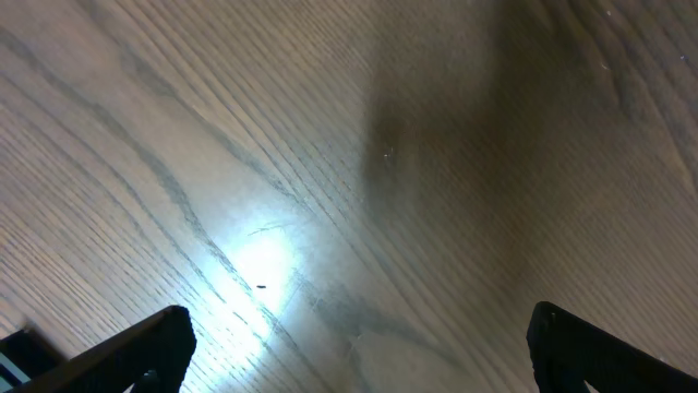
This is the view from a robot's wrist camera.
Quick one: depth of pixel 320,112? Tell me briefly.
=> I'd estimate 0.222 m.
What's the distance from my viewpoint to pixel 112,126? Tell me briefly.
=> Maybe 0.228 m.
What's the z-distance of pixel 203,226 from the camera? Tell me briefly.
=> About 0.235 m.
